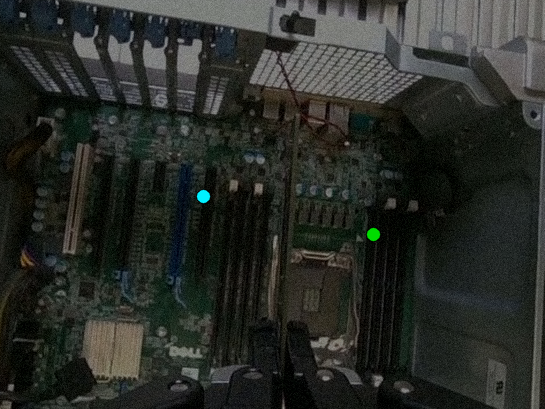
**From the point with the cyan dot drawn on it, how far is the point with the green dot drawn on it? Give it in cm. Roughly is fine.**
15 centimetres

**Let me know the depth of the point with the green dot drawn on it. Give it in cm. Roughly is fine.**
40 centimetres

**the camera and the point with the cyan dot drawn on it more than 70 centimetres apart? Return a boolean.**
false

